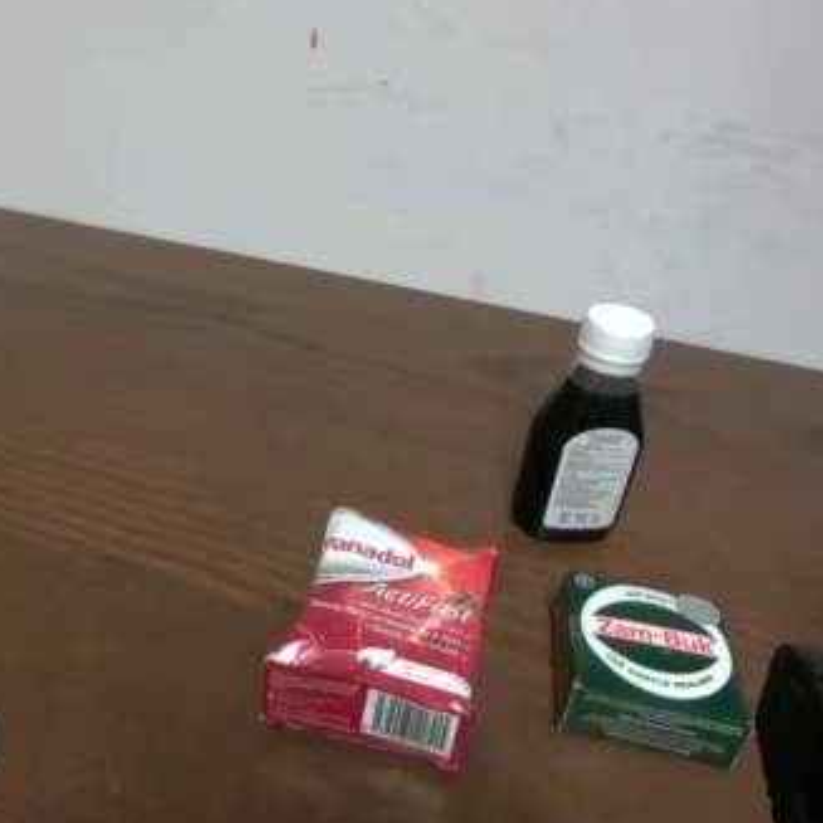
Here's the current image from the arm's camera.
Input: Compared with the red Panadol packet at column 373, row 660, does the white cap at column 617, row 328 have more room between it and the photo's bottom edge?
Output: Yes
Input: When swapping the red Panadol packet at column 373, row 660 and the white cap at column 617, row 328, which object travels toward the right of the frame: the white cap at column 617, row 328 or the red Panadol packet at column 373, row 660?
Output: The red Panadol packet
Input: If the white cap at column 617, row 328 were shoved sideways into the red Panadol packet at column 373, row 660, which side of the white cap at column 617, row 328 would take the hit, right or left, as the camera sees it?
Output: Left
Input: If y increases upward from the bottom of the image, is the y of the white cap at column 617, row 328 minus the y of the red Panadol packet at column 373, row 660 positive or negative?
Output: Positive
